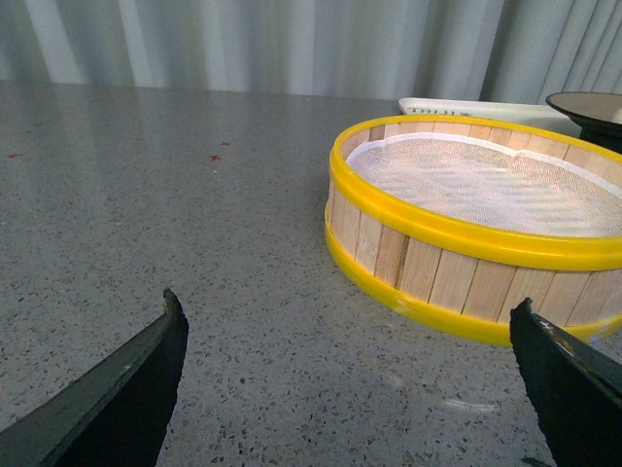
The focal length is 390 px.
The spot at <141, 100> is at a depth of 62.7 cm.
The real-world distance between the spot at <382, 382> and the spot at <69, 317> is approximately 16.9 cm.
A string stretched from the spot at <93, 297> to the spot at <293, 102> would measure 52.1 cm.
Of the pair the spot at <69, 317> and the spot at <306, 248>, the one farther out is the spot at <306, 248>.
